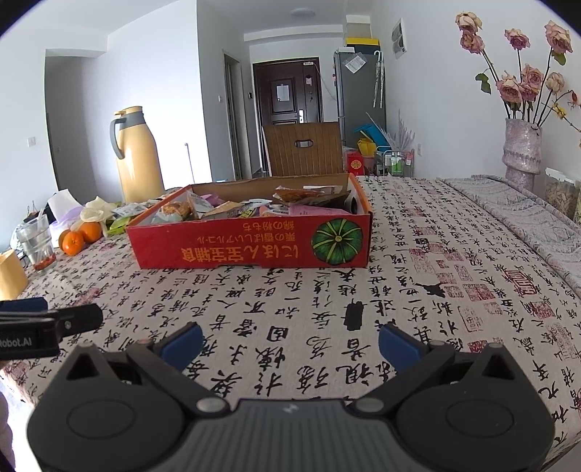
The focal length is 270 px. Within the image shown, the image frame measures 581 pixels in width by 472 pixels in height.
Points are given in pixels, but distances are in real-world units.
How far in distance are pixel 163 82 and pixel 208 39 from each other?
2.536 ft

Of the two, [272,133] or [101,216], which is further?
[272,133]

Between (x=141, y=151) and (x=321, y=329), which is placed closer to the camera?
(x=321, y=329)

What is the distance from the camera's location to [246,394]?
0.605 ft

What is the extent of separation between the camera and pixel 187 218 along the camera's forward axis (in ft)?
1.29

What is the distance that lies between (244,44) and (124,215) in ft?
15.48

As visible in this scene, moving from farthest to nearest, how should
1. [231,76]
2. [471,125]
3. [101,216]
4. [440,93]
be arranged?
[231,76]
[440,93]
[471,125]
[101,216]

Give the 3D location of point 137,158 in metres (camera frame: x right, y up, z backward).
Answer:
(-0.466, 0.314, -0.675)

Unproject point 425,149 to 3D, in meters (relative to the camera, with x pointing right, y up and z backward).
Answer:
(0.971, 0.825, -1.673)

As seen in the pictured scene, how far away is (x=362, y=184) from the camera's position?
27.63 inches

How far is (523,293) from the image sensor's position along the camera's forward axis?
0.791 feet

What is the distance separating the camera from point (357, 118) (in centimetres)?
279.8

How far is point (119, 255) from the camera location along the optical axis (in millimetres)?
423

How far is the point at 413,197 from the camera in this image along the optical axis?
1.897 ft

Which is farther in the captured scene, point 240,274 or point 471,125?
point 471,125

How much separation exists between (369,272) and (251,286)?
0.14 meters

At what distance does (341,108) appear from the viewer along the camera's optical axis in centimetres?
278.9

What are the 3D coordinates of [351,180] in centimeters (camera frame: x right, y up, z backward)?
(10.7, 14.6, -45.9)

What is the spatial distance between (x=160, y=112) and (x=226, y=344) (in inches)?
127.36

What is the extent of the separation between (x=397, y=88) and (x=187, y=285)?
2729 mm

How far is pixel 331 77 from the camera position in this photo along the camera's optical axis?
3.95 metres

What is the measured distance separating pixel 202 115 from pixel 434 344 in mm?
3094

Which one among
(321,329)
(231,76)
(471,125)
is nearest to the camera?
(321,329)
